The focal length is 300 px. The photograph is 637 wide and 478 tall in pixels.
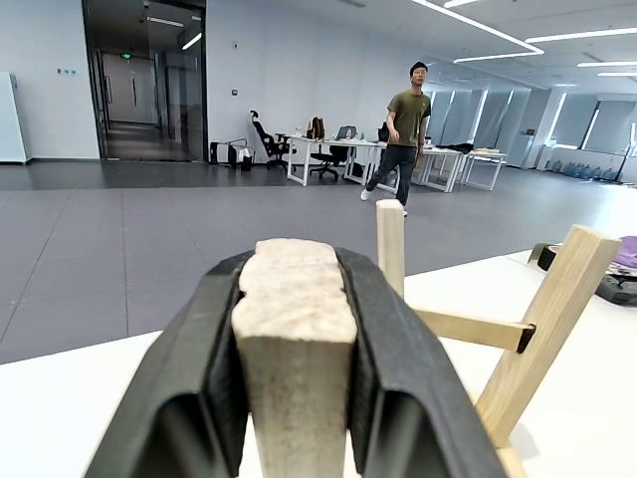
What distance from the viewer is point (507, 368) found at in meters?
0.268

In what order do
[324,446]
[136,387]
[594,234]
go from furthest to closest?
[594,234] > [324,446] > [136,387]

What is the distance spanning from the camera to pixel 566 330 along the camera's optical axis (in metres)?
0.235

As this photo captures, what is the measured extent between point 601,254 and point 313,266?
244 mm

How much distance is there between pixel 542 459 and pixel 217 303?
1.312 ft

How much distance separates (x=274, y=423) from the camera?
0.070m

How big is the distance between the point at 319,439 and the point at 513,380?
0.265 m

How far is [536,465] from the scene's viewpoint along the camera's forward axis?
0.296m

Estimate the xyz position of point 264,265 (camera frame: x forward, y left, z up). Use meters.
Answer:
(0.076, 0.013, -0.004)

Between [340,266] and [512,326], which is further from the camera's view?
[512,326]

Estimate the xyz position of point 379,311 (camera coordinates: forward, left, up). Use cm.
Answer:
(6.3, -1.4, -1.3)

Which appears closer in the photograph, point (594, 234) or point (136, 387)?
point (136, 387)

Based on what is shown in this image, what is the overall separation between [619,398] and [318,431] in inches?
20.98

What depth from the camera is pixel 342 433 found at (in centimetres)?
7.1

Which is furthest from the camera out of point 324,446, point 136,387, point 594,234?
point 594,234

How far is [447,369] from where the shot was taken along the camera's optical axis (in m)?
0.054

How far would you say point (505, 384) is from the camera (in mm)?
269

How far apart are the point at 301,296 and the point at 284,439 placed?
36 mm

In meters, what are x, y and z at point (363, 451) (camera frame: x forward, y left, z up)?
(0.061, -0.010, -0.041)

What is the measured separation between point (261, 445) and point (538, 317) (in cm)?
26.1

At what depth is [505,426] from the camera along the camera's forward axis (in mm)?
276

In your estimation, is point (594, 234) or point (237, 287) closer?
point (237, 287)

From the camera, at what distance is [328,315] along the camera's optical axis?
0.203 feet
